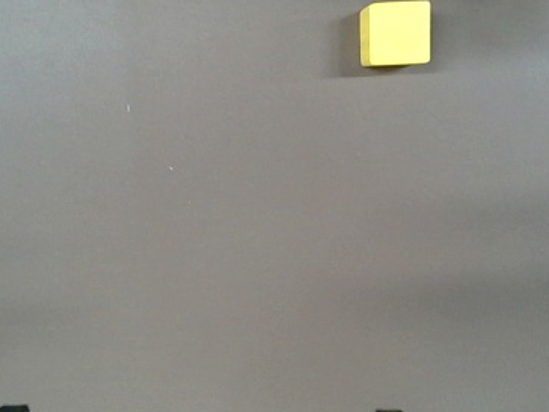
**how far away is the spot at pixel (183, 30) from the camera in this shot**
Depth: 52.3 cm.

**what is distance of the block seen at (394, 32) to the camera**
It's 48.0 cm away.

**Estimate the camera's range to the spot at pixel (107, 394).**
Somewhere near 59.2 cm.

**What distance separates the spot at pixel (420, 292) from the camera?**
57.5 cm, roughly.

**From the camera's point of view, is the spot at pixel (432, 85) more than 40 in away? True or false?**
false

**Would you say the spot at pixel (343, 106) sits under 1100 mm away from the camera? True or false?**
true

